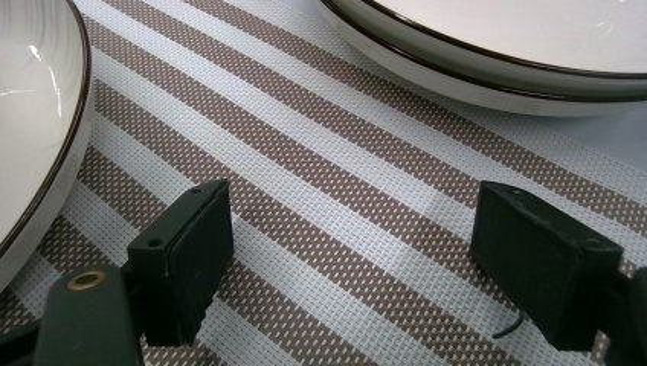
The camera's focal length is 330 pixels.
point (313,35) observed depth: 14.7 cm
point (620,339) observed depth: 5.4 cm
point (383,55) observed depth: 10.4 cm
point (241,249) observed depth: 10.1 cm
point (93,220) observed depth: 10.6 cm
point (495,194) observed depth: 8.0 cm
